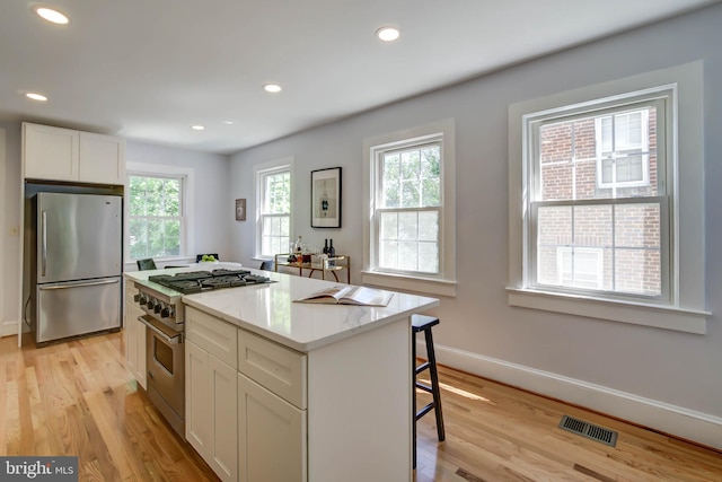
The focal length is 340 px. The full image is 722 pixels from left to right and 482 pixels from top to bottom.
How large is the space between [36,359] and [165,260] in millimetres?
1971

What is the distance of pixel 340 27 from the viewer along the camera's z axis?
2061mm

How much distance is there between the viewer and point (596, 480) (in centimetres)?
166

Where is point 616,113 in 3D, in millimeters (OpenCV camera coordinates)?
(1686, -841, 2221)

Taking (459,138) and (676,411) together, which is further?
(459,138)

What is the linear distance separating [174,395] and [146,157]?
405 cm

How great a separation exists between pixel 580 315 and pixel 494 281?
0.61 metres

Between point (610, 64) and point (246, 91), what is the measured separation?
2794mm

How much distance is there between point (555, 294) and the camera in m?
2.40

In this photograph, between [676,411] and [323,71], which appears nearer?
[676,411]

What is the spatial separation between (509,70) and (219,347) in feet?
8.99

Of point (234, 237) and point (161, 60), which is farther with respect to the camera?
point (234, 237)

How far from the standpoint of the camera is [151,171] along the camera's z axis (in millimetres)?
4867

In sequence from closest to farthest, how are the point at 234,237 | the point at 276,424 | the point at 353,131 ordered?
the point at 276,424 < the point at 353,131 < the point at 234,237

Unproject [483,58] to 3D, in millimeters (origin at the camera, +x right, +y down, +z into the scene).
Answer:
(884, -1320, 2432)

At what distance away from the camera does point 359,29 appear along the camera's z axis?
2.08 m

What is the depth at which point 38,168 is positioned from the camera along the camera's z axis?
367cm

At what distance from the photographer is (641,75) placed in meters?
2.06

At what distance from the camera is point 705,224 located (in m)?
1.88

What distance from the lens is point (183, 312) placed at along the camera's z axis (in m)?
1.84

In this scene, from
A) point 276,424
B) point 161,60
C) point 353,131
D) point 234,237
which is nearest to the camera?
point 276,424

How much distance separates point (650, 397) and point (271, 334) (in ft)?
7.73

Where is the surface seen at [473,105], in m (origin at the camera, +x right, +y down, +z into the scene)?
(0.93, -1.12, 2.78)
